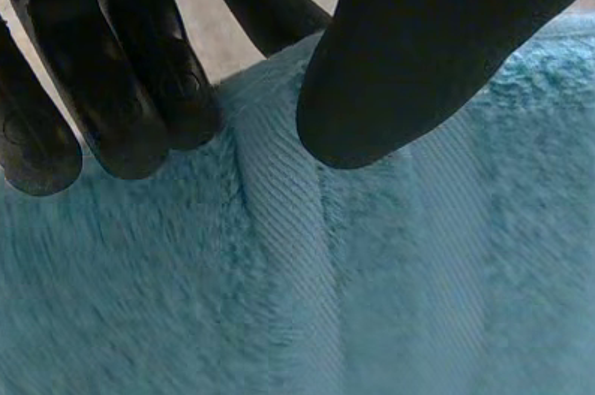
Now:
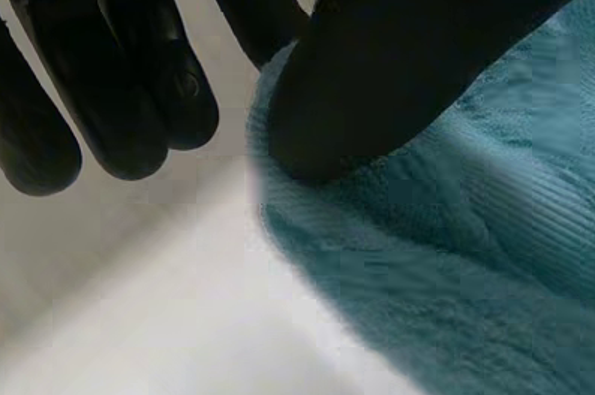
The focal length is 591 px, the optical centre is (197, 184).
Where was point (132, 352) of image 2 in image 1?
out of view
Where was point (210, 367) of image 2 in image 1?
out of view
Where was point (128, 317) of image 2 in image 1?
out of view
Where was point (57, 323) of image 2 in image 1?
out of view
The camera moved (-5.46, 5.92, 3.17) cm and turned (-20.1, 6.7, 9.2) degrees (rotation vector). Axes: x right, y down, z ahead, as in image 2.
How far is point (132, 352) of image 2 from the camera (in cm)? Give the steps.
Match in image 1: out of view, so can't triangulate
Estimated depth: about 44.4 cm
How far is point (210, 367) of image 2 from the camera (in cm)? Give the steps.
Match in image 1: out of view, so can't triangulate
Estimated depth: about 38.1 cm
